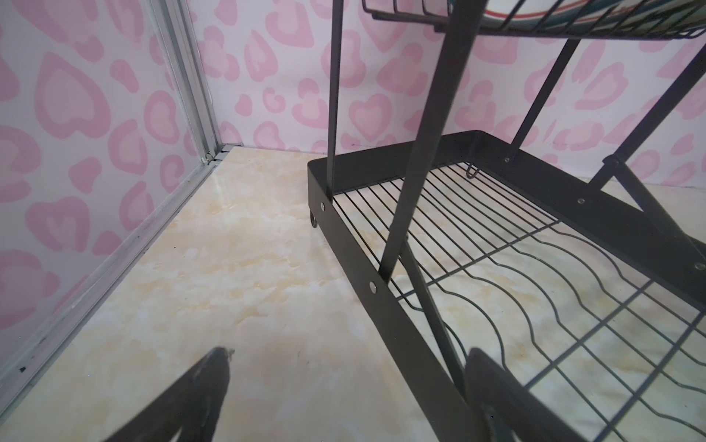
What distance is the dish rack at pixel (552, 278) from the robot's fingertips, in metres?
0.272m, roughly.

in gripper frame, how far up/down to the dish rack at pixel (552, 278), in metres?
It's 0.080m down.

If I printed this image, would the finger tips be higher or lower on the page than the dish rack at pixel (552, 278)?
The finger tips are lower in the image.

